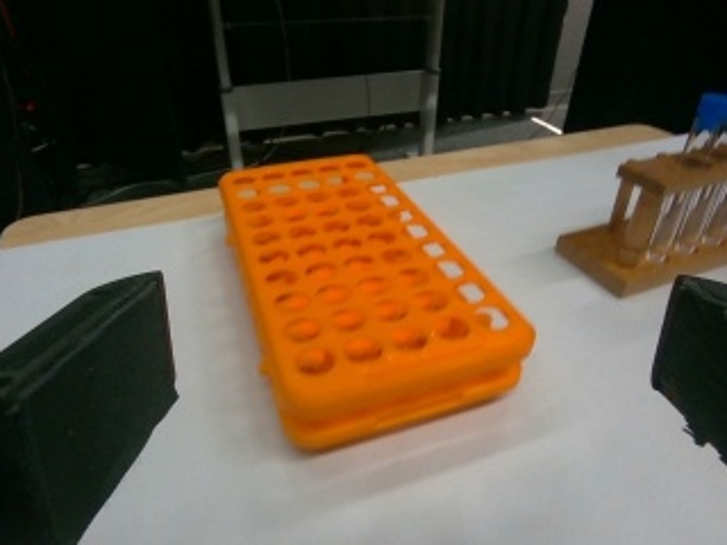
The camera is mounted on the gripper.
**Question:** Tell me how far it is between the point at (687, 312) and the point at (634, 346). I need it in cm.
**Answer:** 24.9 centimetres

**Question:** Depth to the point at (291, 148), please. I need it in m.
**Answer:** 2.187 metres

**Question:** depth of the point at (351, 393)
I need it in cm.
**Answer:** 20.9 centimetres

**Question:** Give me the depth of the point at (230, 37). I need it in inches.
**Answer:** 74.1 inches

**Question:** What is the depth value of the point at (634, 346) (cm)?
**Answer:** 29.9 centimetres

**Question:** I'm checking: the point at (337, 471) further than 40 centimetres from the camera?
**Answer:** no

